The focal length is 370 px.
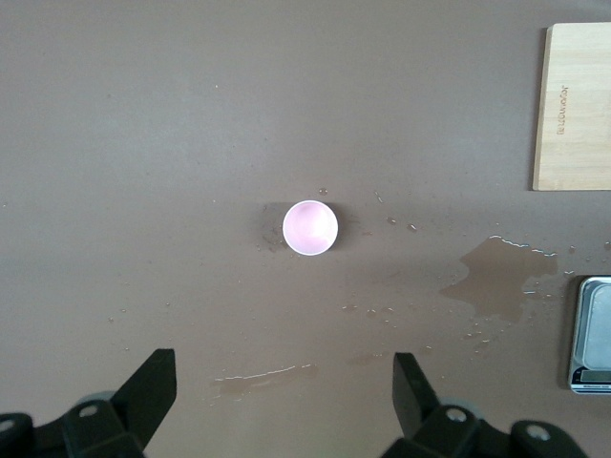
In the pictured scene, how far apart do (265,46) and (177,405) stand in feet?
2.036

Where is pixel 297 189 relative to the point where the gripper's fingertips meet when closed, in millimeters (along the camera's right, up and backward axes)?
(-7, 132, -424)

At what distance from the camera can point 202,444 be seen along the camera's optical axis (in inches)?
26.28

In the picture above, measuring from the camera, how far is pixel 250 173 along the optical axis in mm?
585

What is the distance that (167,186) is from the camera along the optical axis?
1.936 ft

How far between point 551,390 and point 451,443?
70.3 cm

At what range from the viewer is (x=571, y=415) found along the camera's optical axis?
2.125 feet

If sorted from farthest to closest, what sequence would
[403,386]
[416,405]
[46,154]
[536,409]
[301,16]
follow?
[536,409] > [46,154] > [301,16] > [403,386] > [416,405]

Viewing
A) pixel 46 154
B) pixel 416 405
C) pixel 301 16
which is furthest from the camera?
pixel 46 154

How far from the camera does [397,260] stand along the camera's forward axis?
1.990 feet

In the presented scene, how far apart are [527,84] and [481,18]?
120 mm

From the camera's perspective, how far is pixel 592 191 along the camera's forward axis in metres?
0.582

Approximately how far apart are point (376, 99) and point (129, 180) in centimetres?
41.0

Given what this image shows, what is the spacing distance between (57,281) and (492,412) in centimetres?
78.6

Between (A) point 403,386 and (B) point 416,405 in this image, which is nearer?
(B) point 416,405

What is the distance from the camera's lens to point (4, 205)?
599mm

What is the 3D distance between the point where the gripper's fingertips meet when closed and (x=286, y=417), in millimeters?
561

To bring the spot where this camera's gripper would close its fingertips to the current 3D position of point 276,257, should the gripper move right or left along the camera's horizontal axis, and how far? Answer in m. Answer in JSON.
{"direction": "left", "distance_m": 0.042}

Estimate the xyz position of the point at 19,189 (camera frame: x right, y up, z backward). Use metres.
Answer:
(-0.469, 0.071, -0.595)

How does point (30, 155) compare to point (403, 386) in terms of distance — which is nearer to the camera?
point (403, 386)

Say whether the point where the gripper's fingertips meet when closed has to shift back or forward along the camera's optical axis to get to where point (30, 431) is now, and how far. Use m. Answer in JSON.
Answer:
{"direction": "back", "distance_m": 0.060}

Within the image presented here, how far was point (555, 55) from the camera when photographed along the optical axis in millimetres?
543

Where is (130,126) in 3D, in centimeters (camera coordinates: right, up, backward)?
(-27.9, 16.7, -57.5)

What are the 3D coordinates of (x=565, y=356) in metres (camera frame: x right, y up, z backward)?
(0.442, -0.212, -0.630)

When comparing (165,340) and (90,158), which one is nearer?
(90,158)

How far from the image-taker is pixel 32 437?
0.103m

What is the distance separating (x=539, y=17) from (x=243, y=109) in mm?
461
